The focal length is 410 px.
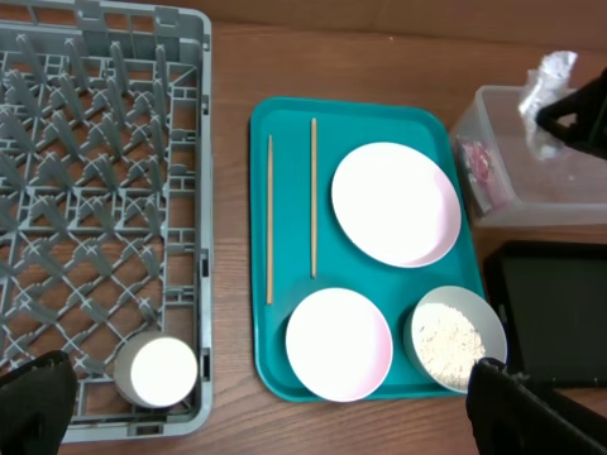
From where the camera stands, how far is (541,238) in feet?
2.070

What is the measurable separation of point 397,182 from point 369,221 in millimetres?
80

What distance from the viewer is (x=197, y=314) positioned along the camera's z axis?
1.375ft

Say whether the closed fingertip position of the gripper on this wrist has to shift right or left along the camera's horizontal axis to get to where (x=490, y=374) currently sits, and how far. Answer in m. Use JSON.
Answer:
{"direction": "right", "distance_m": 0.048}

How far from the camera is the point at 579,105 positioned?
38.9cm

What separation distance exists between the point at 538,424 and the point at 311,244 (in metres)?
0.458

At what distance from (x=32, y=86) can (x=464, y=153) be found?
0.602 m

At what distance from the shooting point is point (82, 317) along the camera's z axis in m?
0.427

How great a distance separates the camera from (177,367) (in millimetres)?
346

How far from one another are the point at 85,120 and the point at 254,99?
234mm

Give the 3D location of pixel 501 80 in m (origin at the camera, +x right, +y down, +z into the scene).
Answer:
(0.345, -0.258, 0.744)

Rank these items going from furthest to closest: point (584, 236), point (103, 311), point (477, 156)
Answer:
point (584, 236) → point (477, 156) → point (103, 311)

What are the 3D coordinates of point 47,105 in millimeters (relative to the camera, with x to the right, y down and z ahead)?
(-333, -159, 507)

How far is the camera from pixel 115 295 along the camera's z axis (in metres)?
0.444

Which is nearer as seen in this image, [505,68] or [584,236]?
[584,236]

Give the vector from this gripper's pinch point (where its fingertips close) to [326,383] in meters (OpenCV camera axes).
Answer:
(0.032, 0.134, 0.349)

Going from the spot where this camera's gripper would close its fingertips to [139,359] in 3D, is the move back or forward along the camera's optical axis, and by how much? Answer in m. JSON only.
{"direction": "forward", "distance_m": 0.240}

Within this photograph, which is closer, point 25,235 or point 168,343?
point 168,343

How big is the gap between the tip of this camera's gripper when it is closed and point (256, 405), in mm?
393

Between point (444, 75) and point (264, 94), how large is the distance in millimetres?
320

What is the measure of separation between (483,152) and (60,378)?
1.898 ft

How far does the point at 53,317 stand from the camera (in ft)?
1.345

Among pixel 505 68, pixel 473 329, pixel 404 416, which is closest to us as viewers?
pixel 404 416

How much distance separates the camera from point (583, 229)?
654 millimetres

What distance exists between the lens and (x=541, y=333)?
567 millimetres

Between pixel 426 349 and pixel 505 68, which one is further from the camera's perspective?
pixel 505 68

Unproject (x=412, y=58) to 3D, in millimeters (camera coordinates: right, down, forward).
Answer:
(184, -287, 711)
